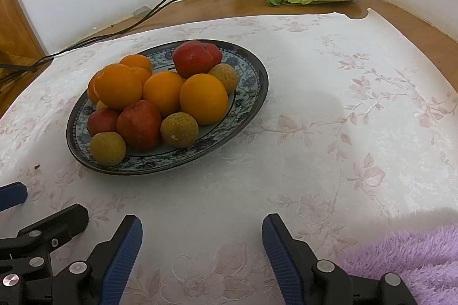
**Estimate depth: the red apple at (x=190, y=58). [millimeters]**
around 176 millimeters

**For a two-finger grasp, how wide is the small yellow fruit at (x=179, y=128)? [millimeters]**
around 24 millimeters

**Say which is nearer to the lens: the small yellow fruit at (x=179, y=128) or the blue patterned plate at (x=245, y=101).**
the small yellow fruit

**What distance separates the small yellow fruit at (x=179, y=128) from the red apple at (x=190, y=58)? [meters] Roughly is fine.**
around 0.06 meters

